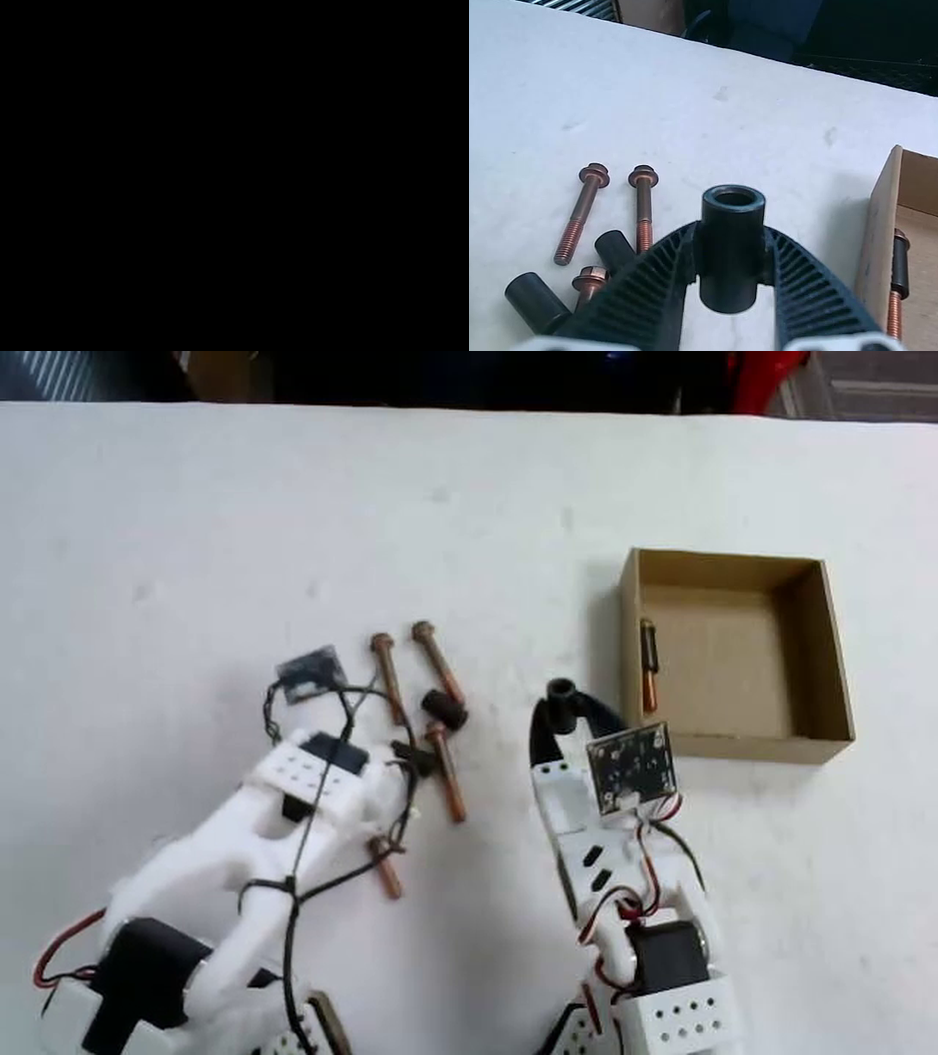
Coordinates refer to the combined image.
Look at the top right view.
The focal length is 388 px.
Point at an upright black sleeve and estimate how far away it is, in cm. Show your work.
Position in the image: (733, 247)
Edges: (730, 185), (730, 313)
Size in pixels = 313 - 185 = 128 px
Physical size ≈ 4.2 cm
Depth = focal length · physical size / size in pixels = 388 · 4.2 / 128 = 12.7 cm
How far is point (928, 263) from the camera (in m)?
0.254
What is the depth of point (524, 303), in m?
0.190
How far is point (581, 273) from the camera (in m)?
0.204
